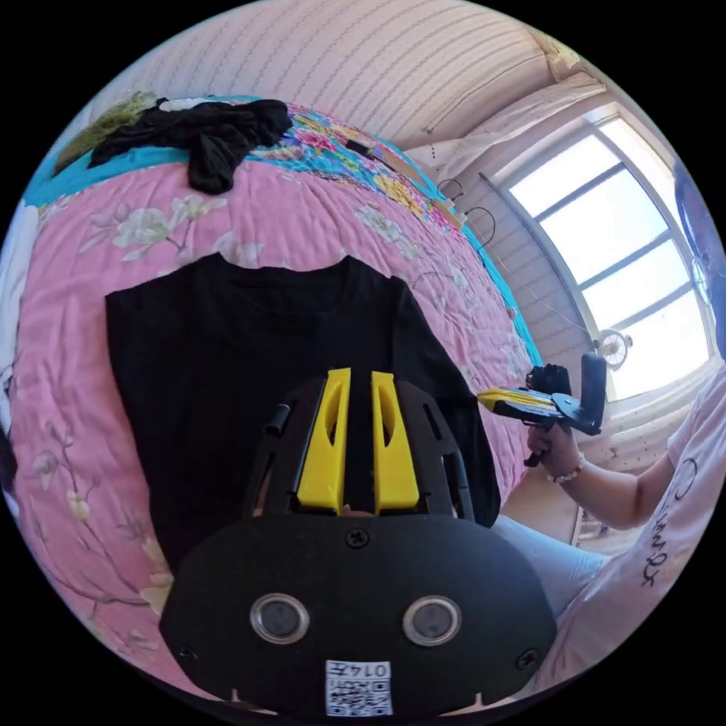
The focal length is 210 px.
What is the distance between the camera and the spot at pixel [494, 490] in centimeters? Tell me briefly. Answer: Depth: 30.2 cm.
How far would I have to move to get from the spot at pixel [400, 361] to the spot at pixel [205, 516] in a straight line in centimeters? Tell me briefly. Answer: 28.1 cm
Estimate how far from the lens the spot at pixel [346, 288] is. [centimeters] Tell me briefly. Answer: Somewhere near 28.2 cm.
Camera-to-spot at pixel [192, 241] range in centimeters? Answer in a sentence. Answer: The camera is 18.5 cm from the spot at pixel [192, 241].
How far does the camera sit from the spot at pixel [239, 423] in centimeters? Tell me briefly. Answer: Somewhere near 16.3 cm.
